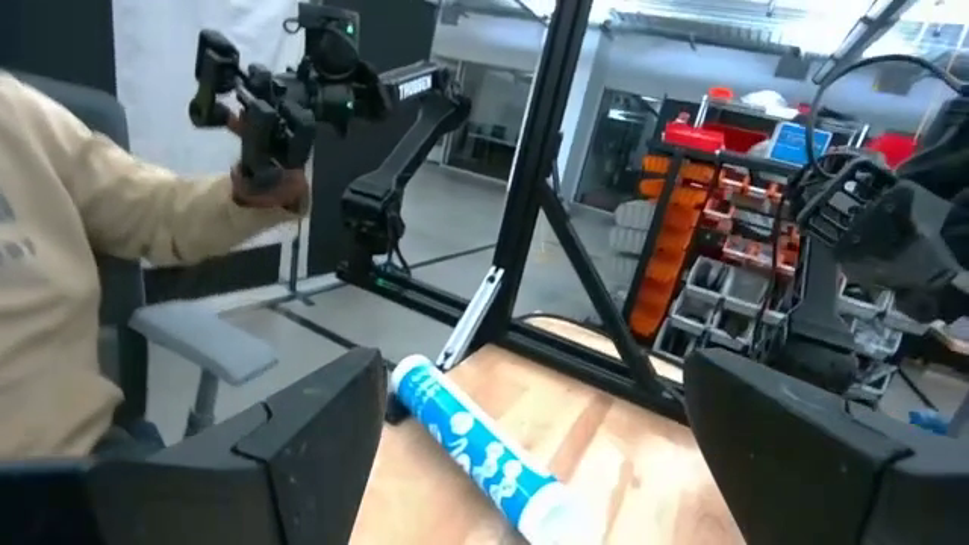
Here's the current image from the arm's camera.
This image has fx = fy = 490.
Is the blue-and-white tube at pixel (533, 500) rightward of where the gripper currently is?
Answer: Yep.
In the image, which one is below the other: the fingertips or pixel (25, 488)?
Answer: In the image, pixel (25, 488) is below the fingertips.
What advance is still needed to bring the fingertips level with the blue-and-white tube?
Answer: Roughly 0.183m ahead of the tips.
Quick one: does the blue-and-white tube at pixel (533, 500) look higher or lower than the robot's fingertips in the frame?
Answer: The blue-and-white tube at pixel (533, 500) is lower in the frame.
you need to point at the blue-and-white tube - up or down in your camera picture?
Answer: Down, as the camera sees it.
